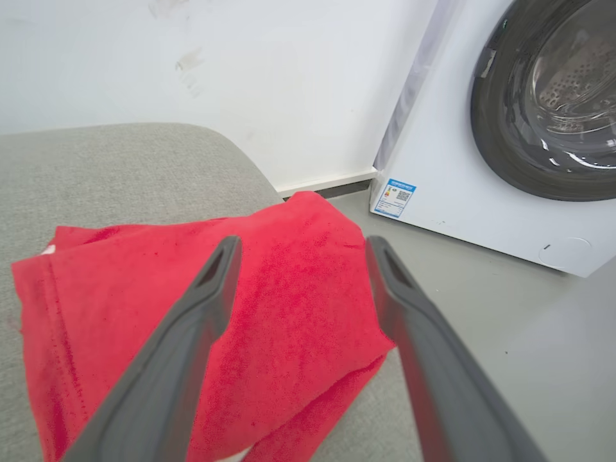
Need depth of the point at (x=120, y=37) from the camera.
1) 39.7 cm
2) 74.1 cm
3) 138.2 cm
1)

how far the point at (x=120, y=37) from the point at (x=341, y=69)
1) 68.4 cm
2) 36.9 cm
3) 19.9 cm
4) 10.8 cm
2)

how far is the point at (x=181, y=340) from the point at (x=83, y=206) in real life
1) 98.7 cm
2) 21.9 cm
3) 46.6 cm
2)

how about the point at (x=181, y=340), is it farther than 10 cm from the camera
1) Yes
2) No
2)

